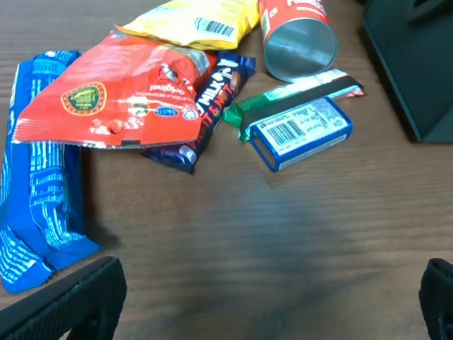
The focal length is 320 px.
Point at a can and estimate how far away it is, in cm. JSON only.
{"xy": [300, 36], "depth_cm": 28.3}
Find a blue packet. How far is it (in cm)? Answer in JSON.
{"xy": [43, 243], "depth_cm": 17.7}
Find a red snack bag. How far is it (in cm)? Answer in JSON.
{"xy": [118, 102], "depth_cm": 21.5}
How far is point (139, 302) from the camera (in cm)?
19.0
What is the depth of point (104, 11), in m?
0.370
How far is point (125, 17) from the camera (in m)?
0.367
